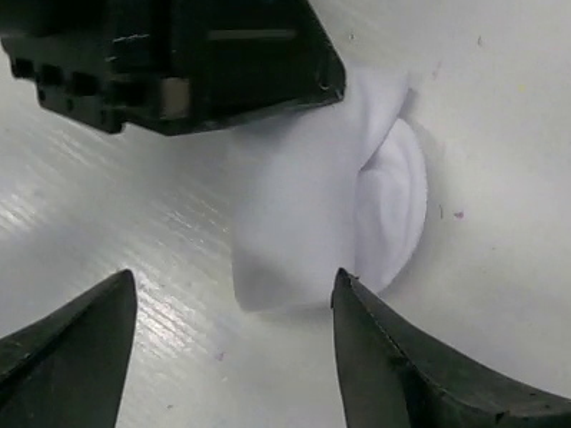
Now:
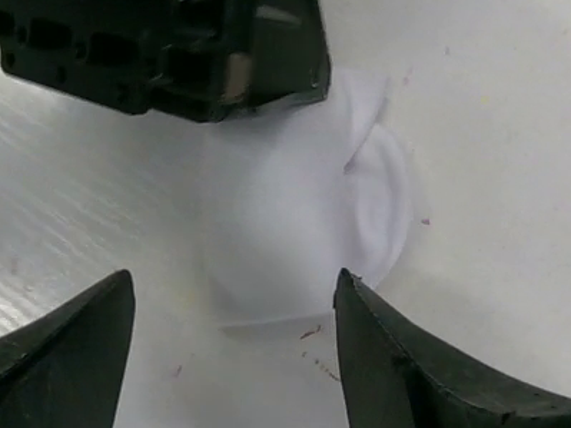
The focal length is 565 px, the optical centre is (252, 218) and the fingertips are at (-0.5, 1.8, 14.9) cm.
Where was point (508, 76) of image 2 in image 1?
[549, 60]
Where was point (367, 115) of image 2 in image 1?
[386, 112]
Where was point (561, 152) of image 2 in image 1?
out of view
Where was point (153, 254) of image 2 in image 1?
[198, 250]
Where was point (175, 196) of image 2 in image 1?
[215, 198]
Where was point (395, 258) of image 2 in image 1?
[410, 254]
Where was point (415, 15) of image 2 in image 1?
[442, 8]
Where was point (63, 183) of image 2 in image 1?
[123, 192]
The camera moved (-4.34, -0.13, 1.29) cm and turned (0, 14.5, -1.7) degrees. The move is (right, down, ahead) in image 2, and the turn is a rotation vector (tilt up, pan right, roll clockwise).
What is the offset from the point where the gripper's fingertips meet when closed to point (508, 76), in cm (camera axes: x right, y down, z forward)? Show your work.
In image 1: (549, 60)
Lens distortion: small
With the camera's turn undone = (549, 60) rotated by (0, -14.5, 1.7) degrees = (389, 81)
Disparity in x = 389 - 508 = -119 px
Pixels from centre = 389 - 252 = 137 px
Depth = (focal length * move right - pixels from centre * move ahead) / disparity = (565 * (-4.34) - 137 * 1.29) / (-119) = (-2452.1 - 176.73) / (-119) = -2628.83 / (-119) = 22.1 cm
Right of the camera = (x - centre x) * depth / focal length = (508 - 252) * 22.1 / 565 = 10.0 cm
Down from the camera = (y - centre y) * depth / focal length = (76 - 218) * 22.1 / 565 = -5.6 cm
Offset = (right, down, depth) - fingertips = (10.0, -5.6, 22.1) - (-0.5, 1.8, 14.9) = (10.5, -7.4, 7.2) cm
If I closed now, would that point be between the fingertips? no
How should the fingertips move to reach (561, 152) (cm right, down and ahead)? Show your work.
In image 1: out of view, so can't triangulate
Estimated depth: about 22.2 cm
Right of the camera: about 12.3 cm
Down from the camera: about -2.6 cm
Offset = (right, down, depth) - fingertips = (12.3, -2.6, 22.2) - (-0.5, 1.8, 14.9) = (12.8, -4.4, 7.3) cm
If I closed now, would that point be between the fingertips? no
